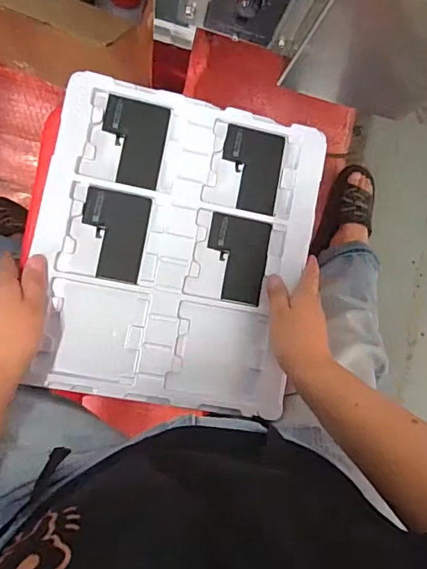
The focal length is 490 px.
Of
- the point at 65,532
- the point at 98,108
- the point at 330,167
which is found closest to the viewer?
the point at 65,532

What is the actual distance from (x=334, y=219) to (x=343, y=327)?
443 millimetres

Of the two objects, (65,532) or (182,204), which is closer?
(65,532)

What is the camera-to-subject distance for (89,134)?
0.508 meters

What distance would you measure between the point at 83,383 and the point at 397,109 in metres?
0.935

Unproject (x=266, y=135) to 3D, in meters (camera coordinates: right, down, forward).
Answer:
(0.059, -0.166, 0.535)

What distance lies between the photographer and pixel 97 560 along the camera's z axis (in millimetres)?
221

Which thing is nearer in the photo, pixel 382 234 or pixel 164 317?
pixel 164 317

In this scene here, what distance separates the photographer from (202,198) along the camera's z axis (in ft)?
1.713

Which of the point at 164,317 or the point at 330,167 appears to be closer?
the point at 164,317

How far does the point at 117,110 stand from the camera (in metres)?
0.514

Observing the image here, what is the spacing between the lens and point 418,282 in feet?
3.580

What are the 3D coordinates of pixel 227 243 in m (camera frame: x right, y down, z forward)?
(0.016, -0.046, 0.531)

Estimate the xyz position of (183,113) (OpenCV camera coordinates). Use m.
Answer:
(-0.031, -0.185, 0.520)

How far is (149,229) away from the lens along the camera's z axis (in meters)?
0.519

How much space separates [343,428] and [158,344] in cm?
20.0

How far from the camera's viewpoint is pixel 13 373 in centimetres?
41.5

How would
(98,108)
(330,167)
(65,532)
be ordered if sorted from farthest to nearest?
(330,167) > (98,108) > (65,532)

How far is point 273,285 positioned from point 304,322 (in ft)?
0.208

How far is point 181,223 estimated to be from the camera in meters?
0.519

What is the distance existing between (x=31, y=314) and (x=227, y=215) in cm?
21.8

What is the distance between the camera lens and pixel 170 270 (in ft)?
1.699

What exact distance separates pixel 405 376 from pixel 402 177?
44.8cm
